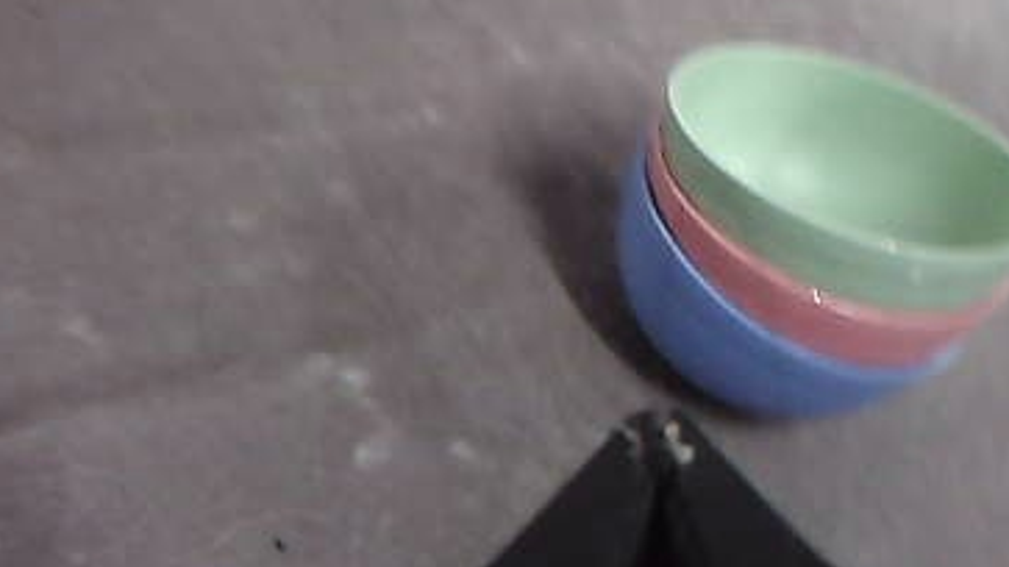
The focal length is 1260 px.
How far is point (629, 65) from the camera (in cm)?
65.8
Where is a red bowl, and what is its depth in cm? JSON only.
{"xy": [863, 334], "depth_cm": 43.0}
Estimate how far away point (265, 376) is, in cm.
42.7
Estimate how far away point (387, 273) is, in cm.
48.4
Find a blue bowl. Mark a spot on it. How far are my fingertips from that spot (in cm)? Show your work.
Where the fingertips would meet: pixel (657, 454), depth ≈ 13.3 cm
Blue bowl: pixel (737, 362), depth ≈ 45.4 cm
Forward = object depth - fingertip depth = 45.4 - 13.3 = 32.1 cm
Right of the fingertips ≈ 2.9 cm
Down from the fingertips ≈ 3.2 cm
Straight-line distance = √(forward² + right² + down²) = √(32.1² + 2.9² + 3.2²) = 32.4 cm
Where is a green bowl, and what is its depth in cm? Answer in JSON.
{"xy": [874, 190], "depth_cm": 55.4}
